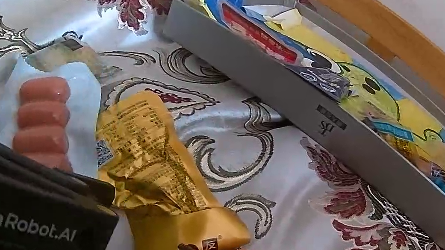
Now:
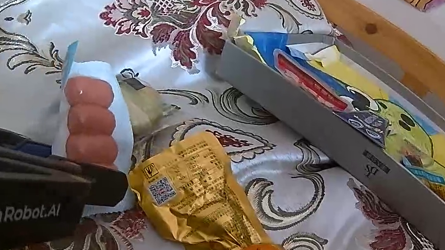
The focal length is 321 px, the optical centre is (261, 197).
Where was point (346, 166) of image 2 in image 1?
[301, 125]
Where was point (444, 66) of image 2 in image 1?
[412, 31]
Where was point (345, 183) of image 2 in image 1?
[297, 142]
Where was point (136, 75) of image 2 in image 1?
[79, 38]
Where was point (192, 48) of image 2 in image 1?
[140, 8]
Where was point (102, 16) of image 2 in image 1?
out of view
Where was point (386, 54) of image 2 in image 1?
[350, 18]
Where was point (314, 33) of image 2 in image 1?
out of view
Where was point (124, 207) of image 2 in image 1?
hidden
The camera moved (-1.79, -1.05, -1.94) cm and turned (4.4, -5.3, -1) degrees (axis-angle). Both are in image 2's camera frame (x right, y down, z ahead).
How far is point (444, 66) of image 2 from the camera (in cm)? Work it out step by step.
Same point in image 1: (412, 31)
Lens distortion: too large to triangulate
Estimated depth ≈ 39.9 cm
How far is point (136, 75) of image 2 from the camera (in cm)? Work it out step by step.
Same point in image 1: (79, 38)
Lens distortion: too large to triangulate
Estimated depth ≈ 25.1 cm
